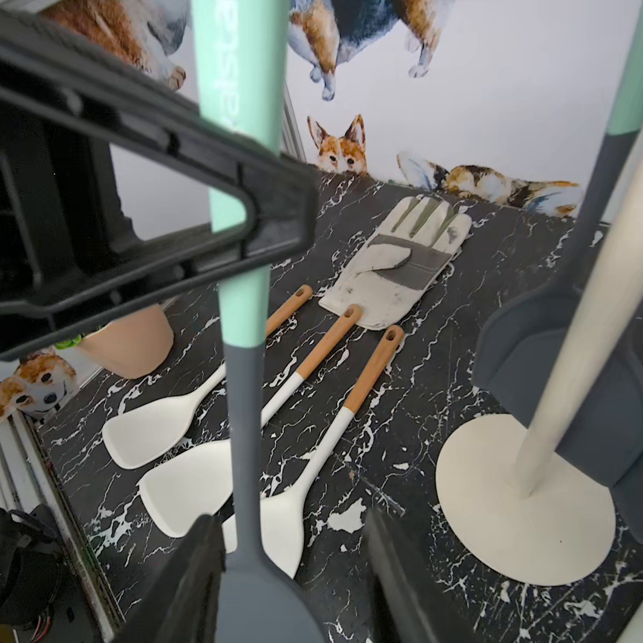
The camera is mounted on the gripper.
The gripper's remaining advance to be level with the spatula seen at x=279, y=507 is eight inches.
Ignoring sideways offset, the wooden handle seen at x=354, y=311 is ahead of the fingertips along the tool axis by fifteen inches.
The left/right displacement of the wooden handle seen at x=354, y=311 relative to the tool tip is three inches to the right.
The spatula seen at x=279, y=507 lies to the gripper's left.
